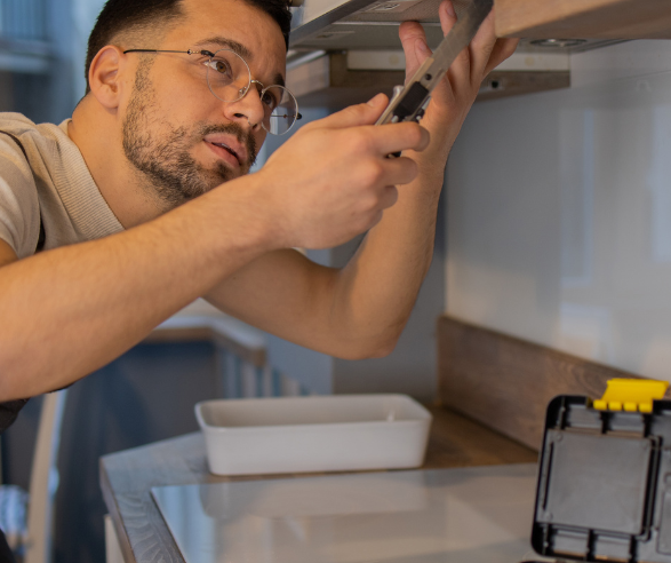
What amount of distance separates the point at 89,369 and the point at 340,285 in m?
0.65

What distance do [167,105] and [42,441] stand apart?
1516mm

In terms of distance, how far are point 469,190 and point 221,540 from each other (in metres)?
1.09

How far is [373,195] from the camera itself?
0.84 metres

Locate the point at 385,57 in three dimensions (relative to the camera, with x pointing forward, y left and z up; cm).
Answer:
(154, -8, 35)

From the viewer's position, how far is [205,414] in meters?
1.65

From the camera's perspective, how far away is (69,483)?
10.3 feet

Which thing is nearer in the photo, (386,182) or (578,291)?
(386,182)

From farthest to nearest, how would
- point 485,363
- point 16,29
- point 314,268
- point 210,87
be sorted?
point 16,29
point 485,363
point 314,268
point 210,87

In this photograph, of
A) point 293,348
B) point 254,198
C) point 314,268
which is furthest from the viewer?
point 293,348

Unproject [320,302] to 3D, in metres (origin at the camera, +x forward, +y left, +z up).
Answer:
(1.43, 0.02, -0.03)

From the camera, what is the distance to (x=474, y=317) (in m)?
2.03

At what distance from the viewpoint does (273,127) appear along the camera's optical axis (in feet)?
4.52

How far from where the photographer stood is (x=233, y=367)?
3.17m

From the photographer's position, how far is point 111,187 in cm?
130

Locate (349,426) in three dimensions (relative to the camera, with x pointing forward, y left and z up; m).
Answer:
(1.53, -0.02, -0.23)

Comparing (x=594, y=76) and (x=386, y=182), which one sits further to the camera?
(x=594, y=76)

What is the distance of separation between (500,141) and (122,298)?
1266 millimetres

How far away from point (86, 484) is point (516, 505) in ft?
6.96

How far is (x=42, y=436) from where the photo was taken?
8.24 feet

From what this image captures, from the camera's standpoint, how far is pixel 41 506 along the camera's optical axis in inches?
96.3

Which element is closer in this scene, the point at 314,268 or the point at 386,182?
the point at 386,182

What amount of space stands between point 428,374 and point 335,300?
772mm
